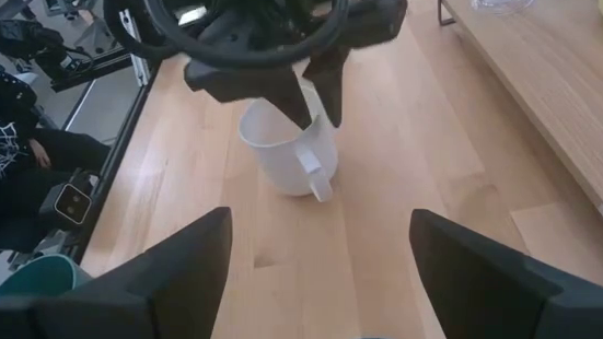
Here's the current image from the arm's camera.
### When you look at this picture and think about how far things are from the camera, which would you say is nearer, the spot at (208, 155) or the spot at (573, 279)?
the spot at (573, 279)

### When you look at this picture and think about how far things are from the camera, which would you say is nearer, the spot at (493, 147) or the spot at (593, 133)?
the spot at (593, 133)

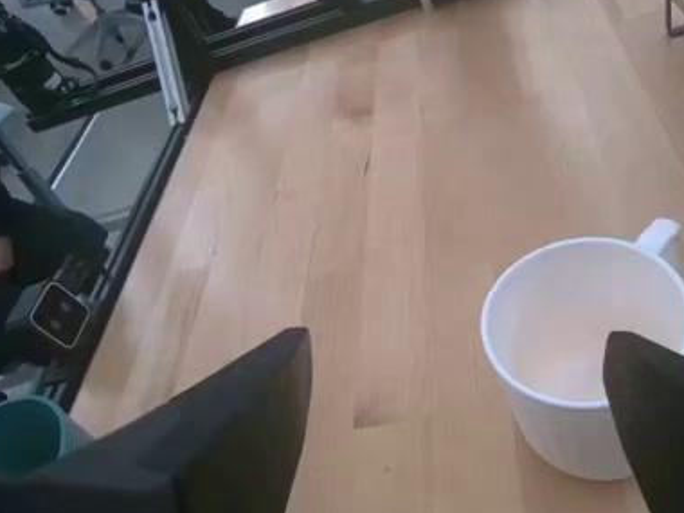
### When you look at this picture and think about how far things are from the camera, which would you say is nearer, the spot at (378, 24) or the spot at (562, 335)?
the spot at (562, 335)

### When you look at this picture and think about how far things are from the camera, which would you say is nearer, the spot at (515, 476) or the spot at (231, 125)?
the spot at (515, 476)

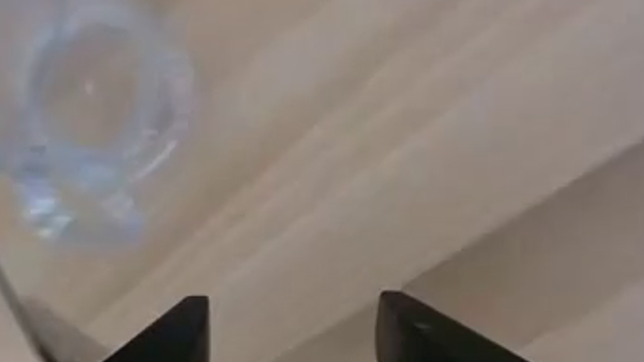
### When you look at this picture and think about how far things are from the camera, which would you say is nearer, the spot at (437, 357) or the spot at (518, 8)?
the spot at (437, 357)

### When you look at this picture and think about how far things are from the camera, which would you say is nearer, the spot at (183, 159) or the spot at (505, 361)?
the spot at (505, 361)

